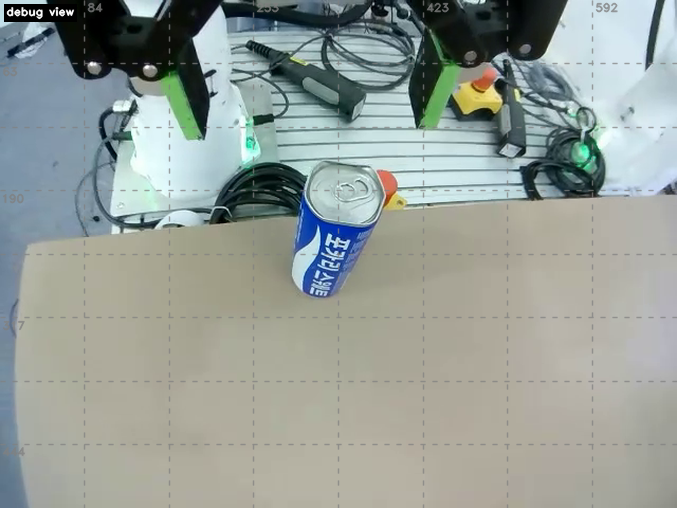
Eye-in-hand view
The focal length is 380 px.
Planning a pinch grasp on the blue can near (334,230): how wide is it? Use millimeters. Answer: 46mm
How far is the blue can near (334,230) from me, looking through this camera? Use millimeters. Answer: 223mm
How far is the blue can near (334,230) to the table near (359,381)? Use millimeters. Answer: 138mm
